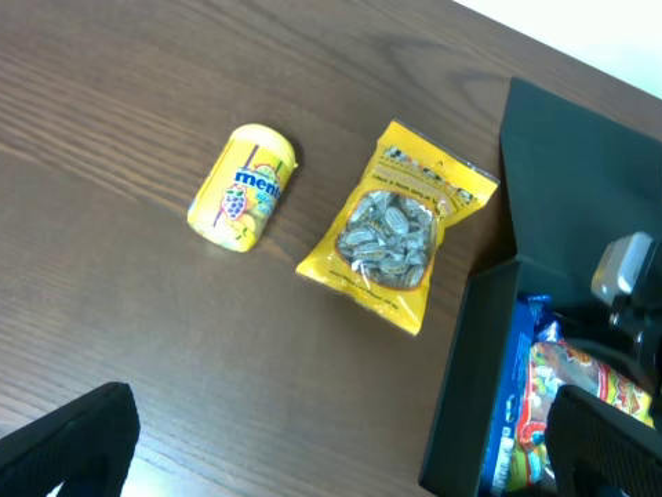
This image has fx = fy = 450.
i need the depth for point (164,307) 0.356m
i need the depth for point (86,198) 0.366m
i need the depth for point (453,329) 0.398m
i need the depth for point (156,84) 0.404m
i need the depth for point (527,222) 0.369m
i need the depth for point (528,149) 0.453m
